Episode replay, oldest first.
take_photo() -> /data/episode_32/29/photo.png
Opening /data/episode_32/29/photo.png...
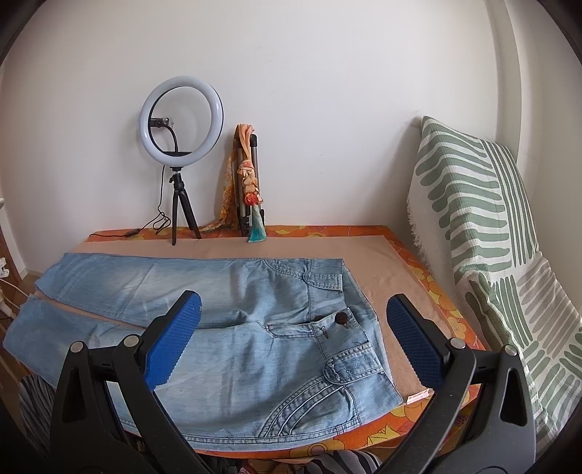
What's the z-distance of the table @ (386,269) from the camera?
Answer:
0.541m
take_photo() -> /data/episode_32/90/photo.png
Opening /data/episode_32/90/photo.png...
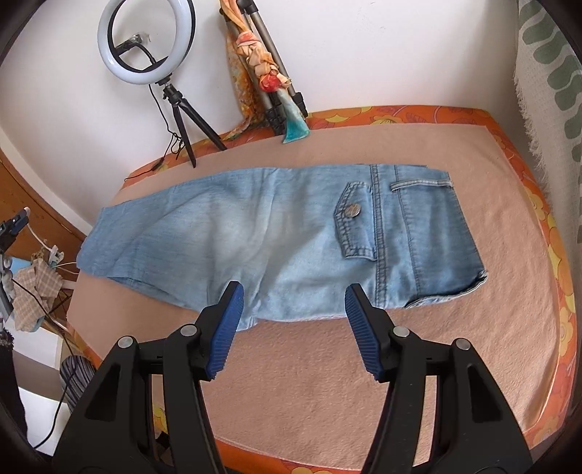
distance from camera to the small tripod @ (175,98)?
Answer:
0.376m
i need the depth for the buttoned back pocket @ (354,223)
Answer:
0.250m
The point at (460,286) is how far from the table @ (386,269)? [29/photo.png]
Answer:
0.211m
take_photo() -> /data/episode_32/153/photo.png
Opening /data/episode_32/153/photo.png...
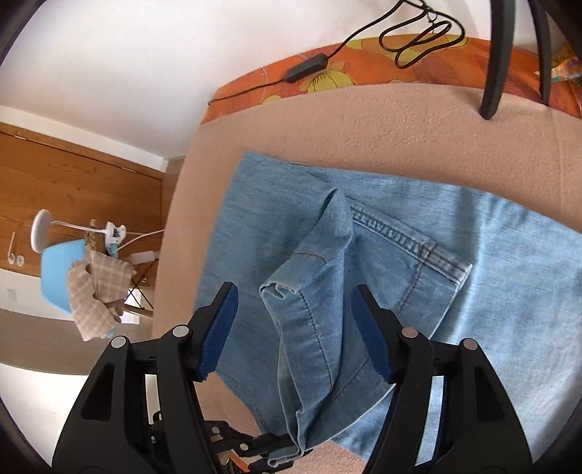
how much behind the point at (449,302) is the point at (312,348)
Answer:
0.028m
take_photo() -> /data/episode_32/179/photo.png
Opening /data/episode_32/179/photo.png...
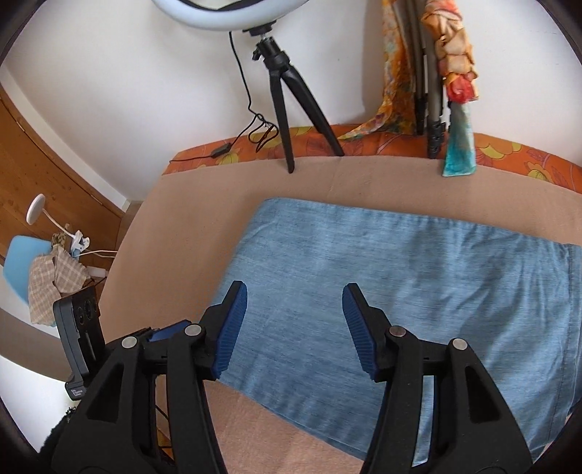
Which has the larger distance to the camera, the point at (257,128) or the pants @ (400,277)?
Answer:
The point at (257,128)
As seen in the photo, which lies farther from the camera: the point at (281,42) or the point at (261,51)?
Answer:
The point at (281,42)
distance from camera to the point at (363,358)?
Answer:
0.075m
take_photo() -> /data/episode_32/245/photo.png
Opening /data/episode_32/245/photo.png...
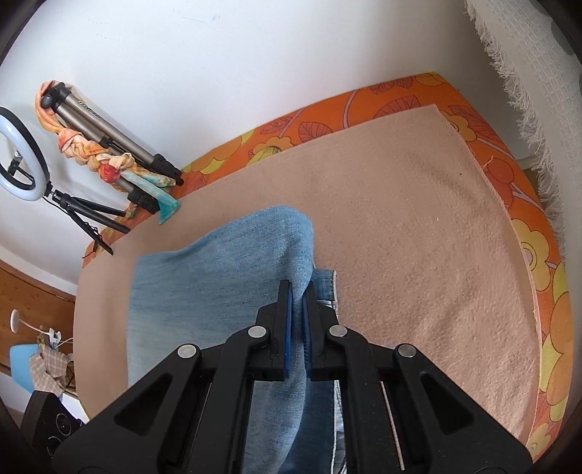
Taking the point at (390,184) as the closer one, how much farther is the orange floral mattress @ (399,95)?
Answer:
0.042m
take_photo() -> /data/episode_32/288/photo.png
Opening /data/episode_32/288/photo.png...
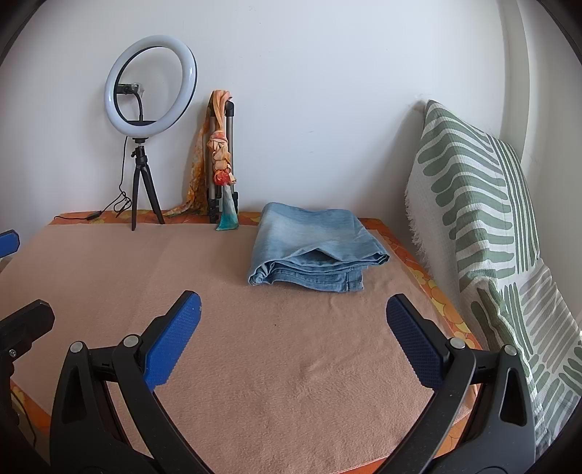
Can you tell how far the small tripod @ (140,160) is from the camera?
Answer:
0.421m
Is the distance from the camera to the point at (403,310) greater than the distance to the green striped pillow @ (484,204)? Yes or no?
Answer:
No
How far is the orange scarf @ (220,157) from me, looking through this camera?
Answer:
0.438m
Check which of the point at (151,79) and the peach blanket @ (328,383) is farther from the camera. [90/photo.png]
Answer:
The point at (151,79)
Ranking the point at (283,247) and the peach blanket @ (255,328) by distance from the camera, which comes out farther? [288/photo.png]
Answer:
The point at (283,247)
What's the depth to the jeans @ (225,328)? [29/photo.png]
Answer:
0.319m
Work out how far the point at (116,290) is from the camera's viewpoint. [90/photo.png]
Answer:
0.363m
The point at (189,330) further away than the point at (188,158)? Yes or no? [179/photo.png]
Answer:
No
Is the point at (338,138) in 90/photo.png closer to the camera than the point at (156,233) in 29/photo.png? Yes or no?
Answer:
Yes
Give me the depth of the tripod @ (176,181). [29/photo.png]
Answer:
0.559m
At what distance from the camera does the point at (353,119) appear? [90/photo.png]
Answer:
0.413m
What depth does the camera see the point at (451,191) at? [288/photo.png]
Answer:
0.445m
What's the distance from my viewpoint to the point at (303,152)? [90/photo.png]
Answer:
0.390m
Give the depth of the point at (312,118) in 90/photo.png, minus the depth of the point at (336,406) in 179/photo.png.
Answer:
0.291m
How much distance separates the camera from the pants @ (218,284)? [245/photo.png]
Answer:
0.149m
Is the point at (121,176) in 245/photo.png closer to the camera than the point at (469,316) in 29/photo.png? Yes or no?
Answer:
Yes
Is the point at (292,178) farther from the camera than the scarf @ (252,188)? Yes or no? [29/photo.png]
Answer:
Yes
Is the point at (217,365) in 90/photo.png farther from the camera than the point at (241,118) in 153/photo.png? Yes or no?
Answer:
No
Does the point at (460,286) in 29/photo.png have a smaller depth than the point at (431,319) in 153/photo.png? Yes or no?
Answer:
No
